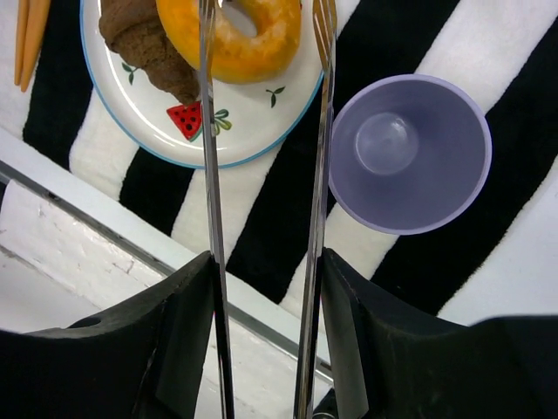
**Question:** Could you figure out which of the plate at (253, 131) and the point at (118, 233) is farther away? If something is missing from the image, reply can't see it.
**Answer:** the point at (118, 233)

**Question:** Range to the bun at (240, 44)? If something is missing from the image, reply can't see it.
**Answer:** 0.214 m

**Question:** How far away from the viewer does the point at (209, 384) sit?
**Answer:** 0.387 m

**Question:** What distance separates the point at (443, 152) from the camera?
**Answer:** 0.212 m

